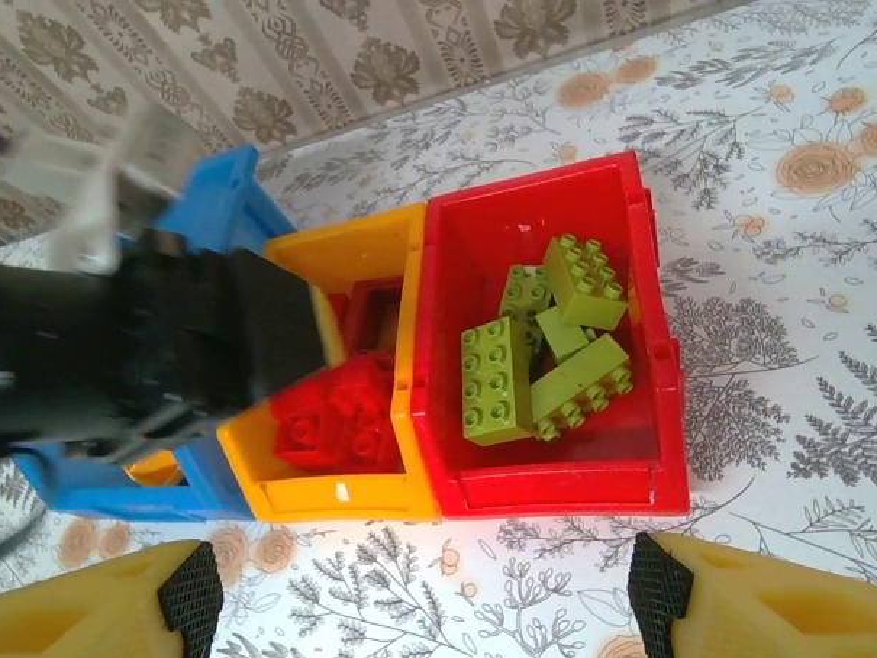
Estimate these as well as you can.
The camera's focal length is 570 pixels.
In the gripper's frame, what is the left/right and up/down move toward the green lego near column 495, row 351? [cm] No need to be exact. You'd move 4cm right and 6cm down.
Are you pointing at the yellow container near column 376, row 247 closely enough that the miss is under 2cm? No
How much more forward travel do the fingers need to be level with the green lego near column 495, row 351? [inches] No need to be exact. 8in or so.
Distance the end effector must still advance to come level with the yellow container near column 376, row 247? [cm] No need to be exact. 29cm from the fingertips.
